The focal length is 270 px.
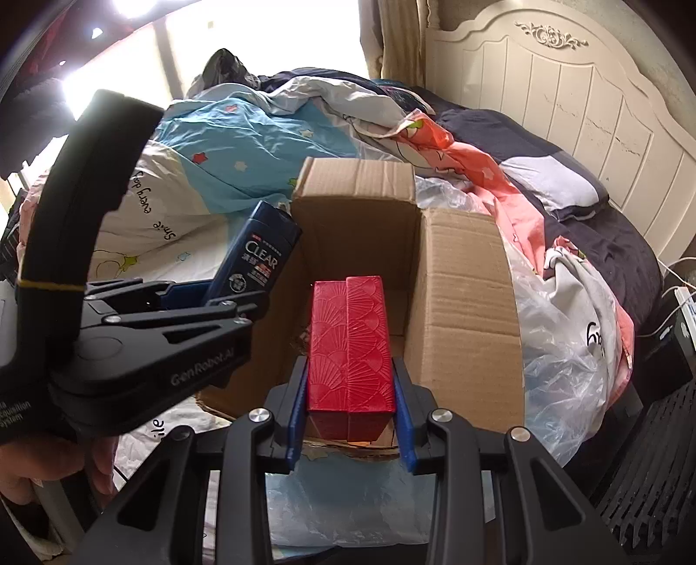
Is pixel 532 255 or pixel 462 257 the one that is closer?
pixel 462 257

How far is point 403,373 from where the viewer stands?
0.104 m

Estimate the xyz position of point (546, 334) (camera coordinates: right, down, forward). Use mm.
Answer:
(234, 43, 252)

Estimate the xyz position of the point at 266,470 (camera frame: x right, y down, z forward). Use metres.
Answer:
(-0.024, 0.049, 0.063)

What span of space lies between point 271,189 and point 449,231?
43.8cm

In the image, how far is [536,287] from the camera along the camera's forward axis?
28.5 centimetres

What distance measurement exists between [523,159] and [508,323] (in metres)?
0.690

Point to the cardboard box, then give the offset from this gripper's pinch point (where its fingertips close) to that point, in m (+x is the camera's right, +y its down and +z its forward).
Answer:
(461,304), offset (0.087, -0.031, 0.067)

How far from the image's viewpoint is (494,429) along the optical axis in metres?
0.141

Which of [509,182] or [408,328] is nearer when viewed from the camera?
[408,328]

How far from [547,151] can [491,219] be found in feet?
2.302

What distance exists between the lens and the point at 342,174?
1.004 feet

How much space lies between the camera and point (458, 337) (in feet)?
0.595

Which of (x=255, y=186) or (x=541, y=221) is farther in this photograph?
(x=255, y=186)

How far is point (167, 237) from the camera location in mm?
517

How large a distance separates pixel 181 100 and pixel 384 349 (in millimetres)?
756

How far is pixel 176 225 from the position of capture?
509 millimetres

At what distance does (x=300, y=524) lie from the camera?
17.8cm
